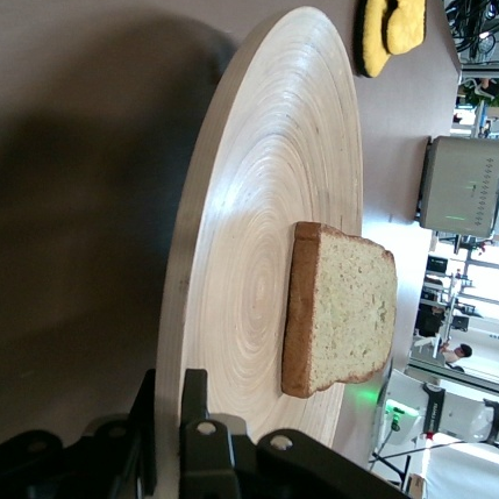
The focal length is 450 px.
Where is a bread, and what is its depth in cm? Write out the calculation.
Pixel: (343, 275)
Edge pixels: (334, 381), (348, 235)
Size in the image = √((348 − 334)² + (381 − 235)²) = 147 px
Physical size ≈ 10.4 cm
Depth = focal length × physical size ÷ size in the image = 450 × 10.4 ÷ 147 = 31.8 cm
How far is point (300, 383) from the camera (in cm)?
29.0
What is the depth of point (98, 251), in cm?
19.6
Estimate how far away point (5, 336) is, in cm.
16.3
